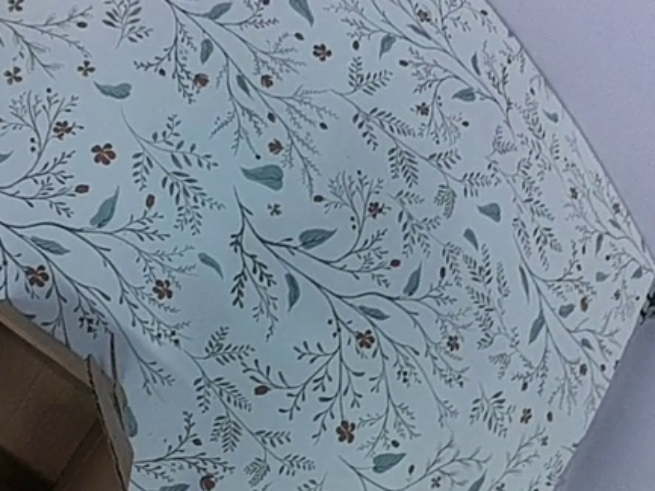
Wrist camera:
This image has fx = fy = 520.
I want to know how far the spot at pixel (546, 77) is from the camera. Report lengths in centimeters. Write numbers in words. Fifty-five centimetres
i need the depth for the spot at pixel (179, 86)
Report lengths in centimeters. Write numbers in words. Thirty-six centimetres
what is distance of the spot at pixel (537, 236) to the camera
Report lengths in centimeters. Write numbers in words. Fifty-one centimetres
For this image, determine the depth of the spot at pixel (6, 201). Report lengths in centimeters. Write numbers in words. Thirty centimetres
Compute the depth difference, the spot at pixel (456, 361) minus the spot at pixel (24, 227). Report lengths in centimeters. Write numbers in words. Fourteen centimetres
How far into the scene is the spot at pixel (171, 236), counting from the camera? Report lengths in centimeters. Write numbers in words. Thirty-five centimetres
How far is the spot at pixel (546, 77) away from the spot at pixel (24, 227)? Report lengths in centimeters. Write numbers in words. Fifty-six centimetres
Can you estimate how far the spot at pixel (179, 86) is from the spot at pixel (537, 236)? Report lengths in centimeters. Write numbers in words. Thirty-eight centimetres
